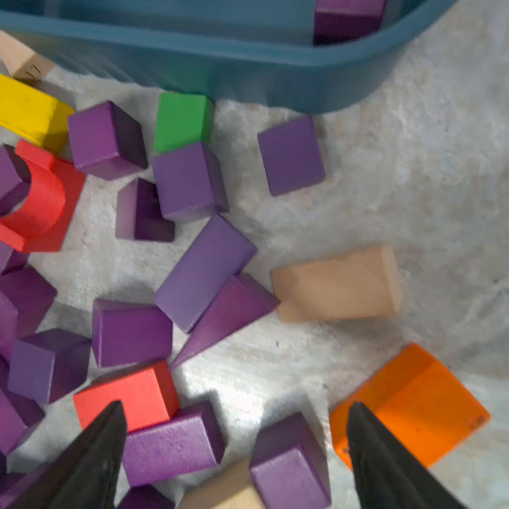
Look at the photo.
How far would the fingers have to move in a straight line to touch the orange block? (in centimetres)
Answer: 8.1 centimeters
The purple cube on the left side of the tool?
Answer: No
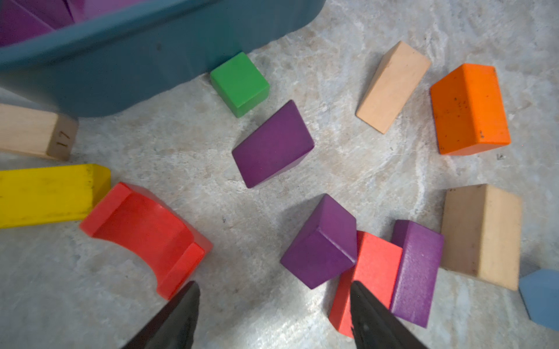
How far would the fingers have to move in a straight line to touch the red bar @ <375, 266>? (in centimetres)
Answer: 7.2 centimeters
The purple bar @ <416, 272> on the left side of the tool?
Answer: No
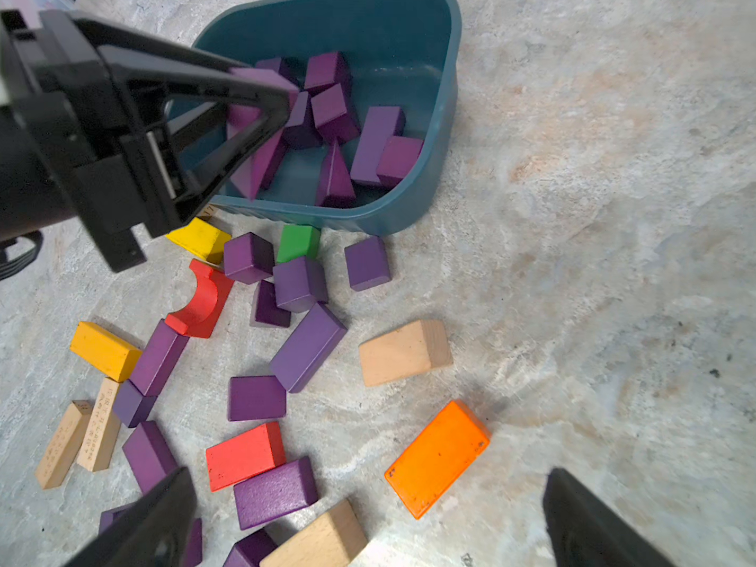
How far would the fingers have to move in a straight line to touch the orange block @ <436, 459>? (in centimetres)
Answer: 13.3 centimeters
The green cube on the left side of the tool?
Answer: Yes
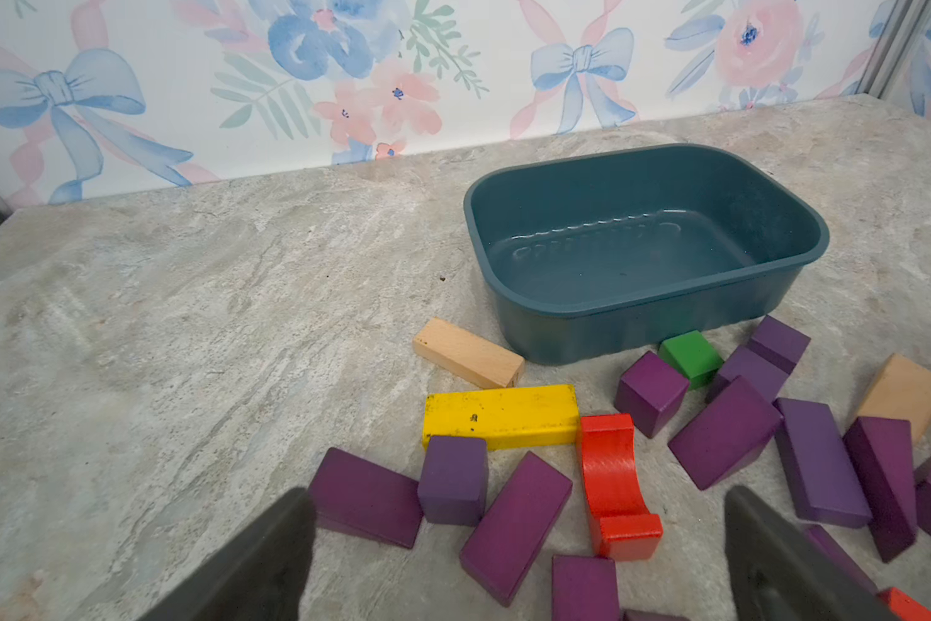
How far would the fingers have to move in a straight line to touch the green cube? (in centimetres)
Answer: 21.0 centimeters
The yellow bar on the left side of the tool?
Answer: Yes
